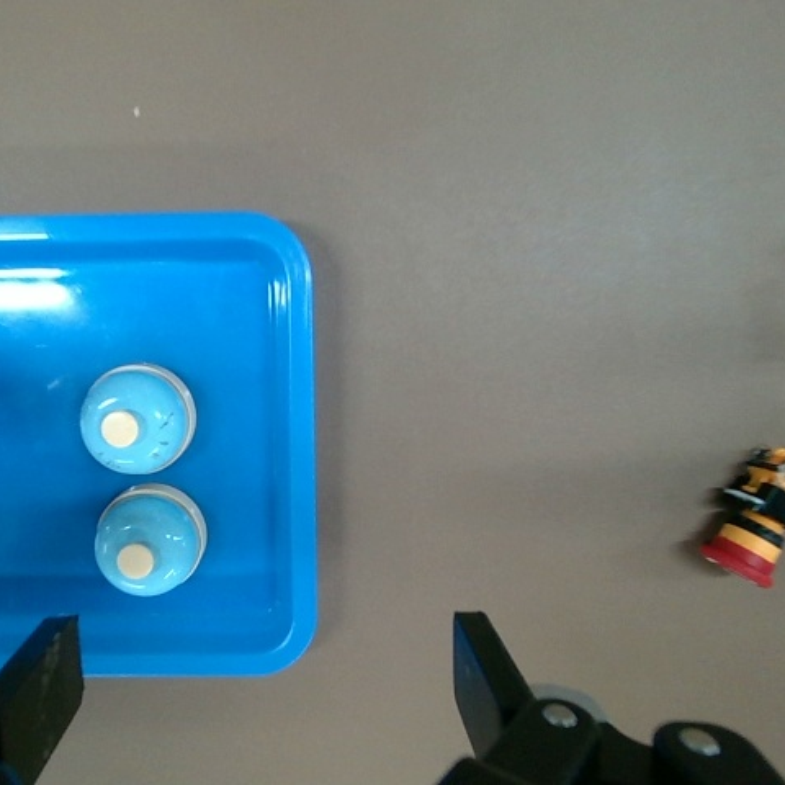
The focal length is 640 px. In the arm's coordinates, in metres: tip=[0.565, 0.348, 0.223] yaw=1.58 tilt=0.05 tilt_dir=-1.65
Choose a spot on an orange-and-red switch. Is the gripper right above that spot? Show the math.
Orange-and-red switch: pixel (758, 512)
Going straight down, the gripper lands at: (301, 464)
Offset right in the image ≈ 0.258 m
Offset up in the image ≈ -0.033 m
Image right, in the arm's axes = (cos(yaw), sin(yaw)) = (cos(1.58), sin(1.58)) = (-0.009, 1.000)
Image up, in the arm's axes = (-sin(yaw), cos(yaw)) = (-1.000, -0.009)
Move = offset right × image right + offset up × image up = 0.258 × (-0.009, 1.000) + (-0.033) × (-1.000, -0.009) = (0.031, 0.258) m
New position = tip + move = (0.565, 0.348) + (0.031, 0.258) = (0.596, 0.606) m
Distance to move = √(0.031² + 0.258²) = 0.260 m
Lined up (within 0.02 m)? 0.260 ≥ 0.02, so no
